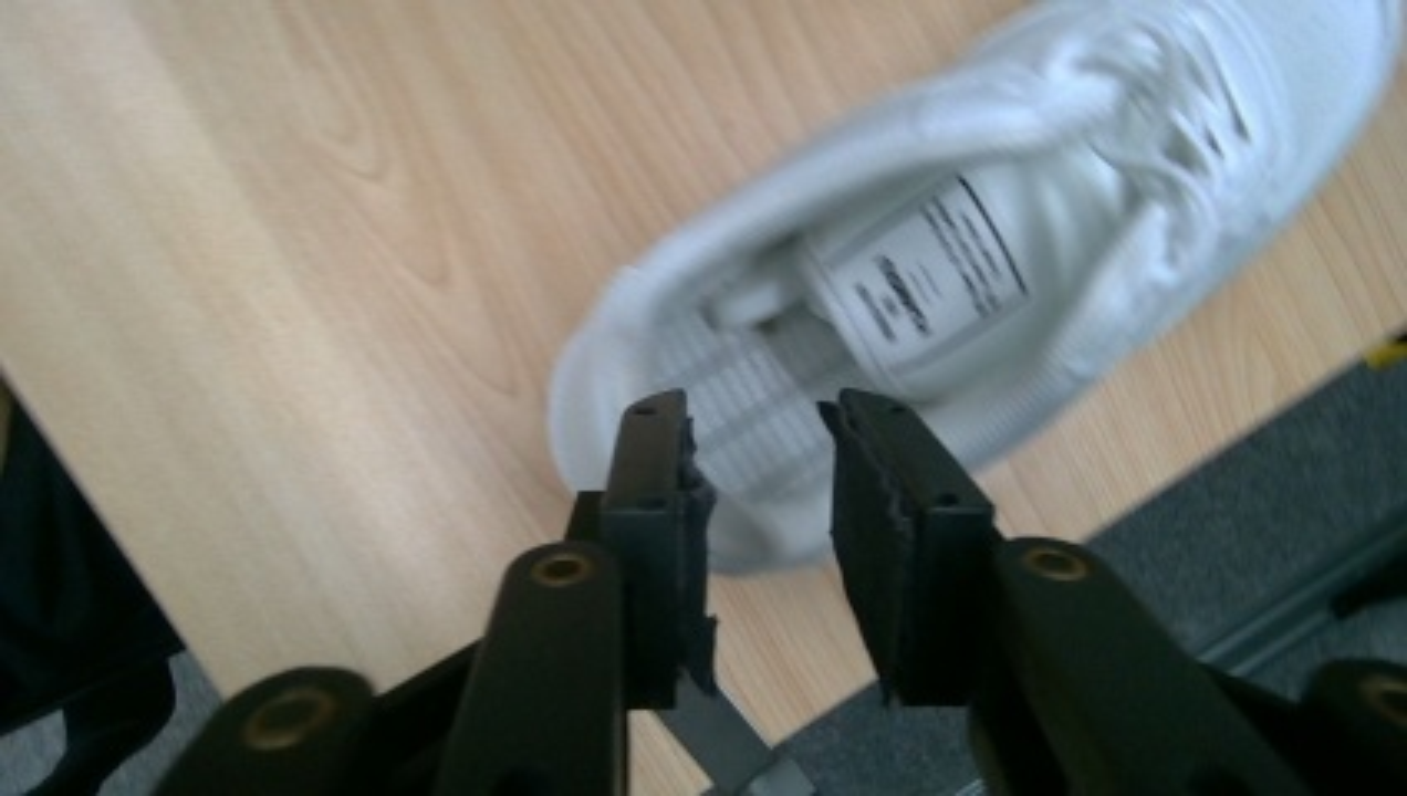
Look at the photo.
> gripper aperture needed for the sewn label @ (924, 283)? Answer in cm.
Looks like 4.3 cm.
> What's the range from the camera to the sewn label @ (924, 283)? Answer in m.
That's 0.184 m.
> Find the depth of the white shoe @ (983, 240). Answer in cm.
The camera is 18.0 cm from the white shoe @ (983, 240).
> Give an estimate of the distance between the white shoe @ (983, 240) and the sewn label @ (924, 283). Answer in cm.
Somewhere around 1.8 cm.
